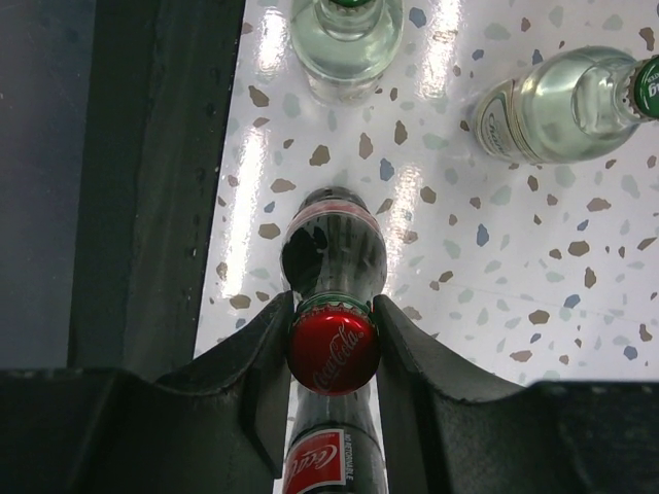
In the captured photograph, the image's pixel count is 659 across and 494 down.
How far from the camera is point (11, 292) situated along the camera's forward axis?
0.357 meters

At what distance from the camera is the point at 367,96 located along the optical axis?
0.330 m

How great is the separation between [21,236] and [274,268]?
8.67 inches

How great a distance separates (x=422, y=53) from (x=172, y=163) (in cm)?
22.4

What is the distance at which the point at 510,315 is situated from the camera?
0.372 meters

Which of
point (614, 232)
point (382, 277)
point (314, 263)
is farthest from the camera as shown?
point (614, 232)

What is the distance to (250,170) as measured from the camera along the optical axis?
34.3 cm

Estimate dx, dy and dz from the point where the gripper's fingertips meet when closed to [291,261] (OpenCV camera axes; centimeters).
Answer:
(-1.9, -1.4, 3.4)

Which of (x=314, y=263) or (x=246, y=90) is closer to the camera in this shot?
(x=314, y=263)

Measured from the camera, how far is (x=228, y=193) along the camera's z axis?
0.347 metres

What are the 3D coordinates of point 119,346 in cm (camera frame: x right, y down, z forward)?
(-20.0, 8.6, 36.9)

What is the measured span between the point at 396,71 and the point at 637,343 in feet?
1.100

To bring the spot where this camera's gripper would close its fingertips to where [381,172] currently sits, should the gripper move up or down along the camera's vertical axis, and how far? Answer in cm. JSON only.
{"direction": "up", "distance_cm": 8.6}

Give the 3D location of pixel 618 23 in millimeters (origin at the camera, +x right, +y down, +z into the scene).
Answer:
(224, -184, 319)

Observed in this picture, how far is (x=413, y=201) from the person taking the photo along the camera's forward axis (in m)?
0.349

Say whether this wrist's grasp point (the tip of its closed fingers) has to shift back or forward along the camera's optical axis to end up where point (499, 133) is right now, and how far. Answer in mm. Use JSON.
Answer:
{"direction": "forward", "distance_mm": 129}

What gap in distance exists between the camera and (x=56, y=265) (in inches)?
13.87

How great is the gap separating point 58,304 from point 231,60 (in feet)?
0.863

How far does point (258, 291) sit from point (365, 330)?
0.273 metres

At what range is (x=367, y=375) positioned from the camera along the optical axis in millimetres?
75

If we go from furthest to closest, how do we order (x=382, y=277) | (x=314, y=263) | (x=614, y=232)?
(x=614, y=232), (x=382, y=277), (x=314, y=263)

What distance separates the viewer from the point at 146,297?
36.0cm

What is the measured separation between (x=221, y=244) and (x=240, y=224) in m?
0.024

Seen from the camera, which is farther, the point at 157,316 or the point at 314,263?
the point at 157,316

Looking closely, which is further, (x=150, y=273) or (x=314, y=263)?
(x=150, y=273)

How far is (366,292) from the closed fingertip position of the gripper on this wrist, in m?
0.016

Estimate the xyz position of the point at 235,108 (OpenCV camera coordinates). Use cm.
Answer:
(-8.4, -11.9, 33.2)
